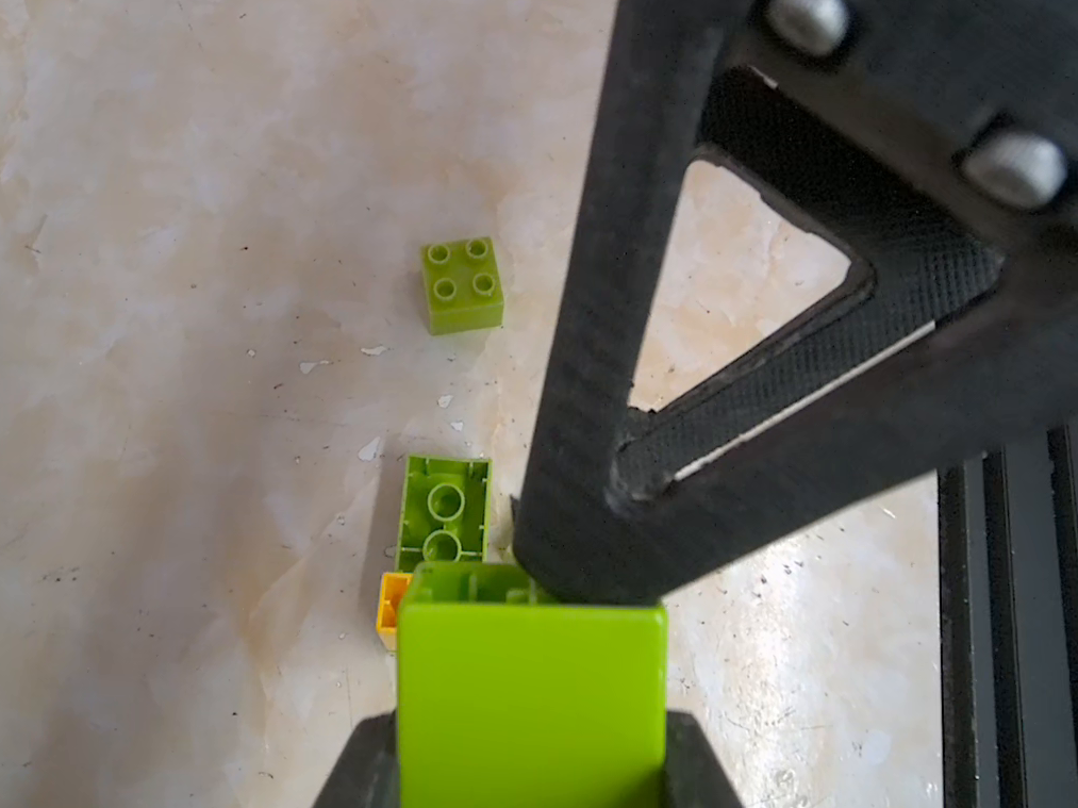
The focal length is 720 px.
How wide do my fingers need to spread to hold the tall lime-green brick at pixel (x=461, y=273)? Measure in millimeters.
around 32 mm

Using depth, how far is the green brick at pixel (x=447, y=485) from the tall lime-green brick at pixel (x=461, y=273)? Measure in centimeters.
around 8.6 cm

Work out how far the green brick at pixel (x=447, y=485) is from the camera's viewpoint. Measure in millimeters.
around 261 mm

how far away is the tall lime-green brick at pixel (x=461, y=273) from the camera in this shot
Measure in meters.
around 0.299 m

